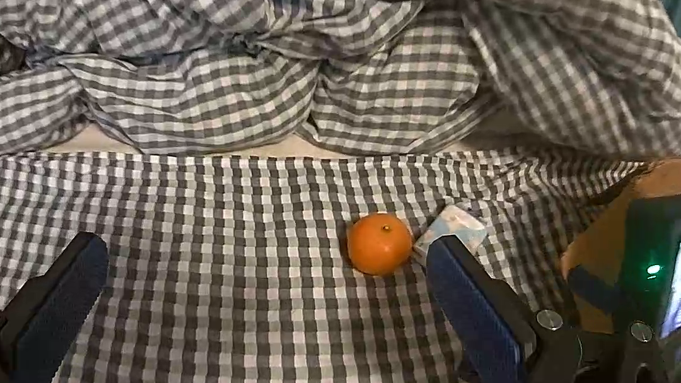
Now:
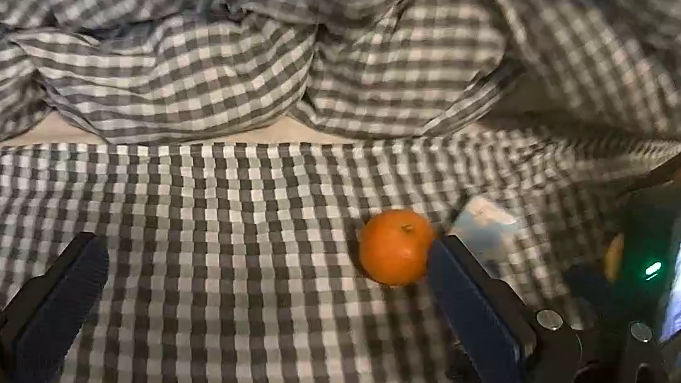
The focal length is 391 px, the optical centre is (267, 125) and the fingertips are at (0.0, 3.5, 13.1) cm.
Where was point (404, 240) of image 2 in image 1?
[383, 238]
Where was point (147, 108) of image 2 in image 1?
[178, 125]
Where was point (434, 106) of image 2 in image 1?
[418, 129]
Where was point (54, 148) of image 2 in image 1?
[96, 156]
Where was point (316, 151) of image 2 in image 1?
[316, 165]
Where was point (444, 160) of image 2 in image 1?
[427, 174]
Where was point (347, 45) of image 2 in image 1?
[344, 76]
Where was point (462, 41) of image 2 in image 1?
[443, 74]
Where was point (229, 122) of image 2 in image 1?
[245, 138]
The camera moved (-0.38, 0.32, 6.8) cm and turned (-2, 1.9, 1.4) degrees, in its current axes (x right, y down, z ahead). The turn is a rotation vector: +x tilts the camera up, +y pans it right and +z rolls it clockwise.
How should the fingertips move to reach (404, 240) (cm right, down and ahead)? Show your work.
Match in image 1: (383, 238)
Lens distortion: too large to triangulate
Depth by eye ≈ 23.7 cm
Right of the camera ≈ 9.0 cm
Down from the camera ≈ 7.5 cm
From the fingertips = (right, down, depth) - fingertips = (9.0, 7.5, 23.7) - (0.0, 3.5, 13.1) = (9.0, 4.0, 10.6) cm
Is that point where the fingertips would close? no
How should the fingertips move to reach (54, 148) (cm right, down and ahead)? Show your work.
Match in image 1: (96, 156)
Lens distortion: too large to triangulate
Depth by eye ≈ 31.0 cm
Right of the camera ≈ -18.9 cm
Down from the camera ≈ 2.0 cm
From the fingertips = (right, down, depth) - fingertips = (-18.9, 2.0, 31.0) - (0.0, 3.5, 13.1) = (-18.9, -1.5, 17.9) cm
Is that point where the fingertips would close? no
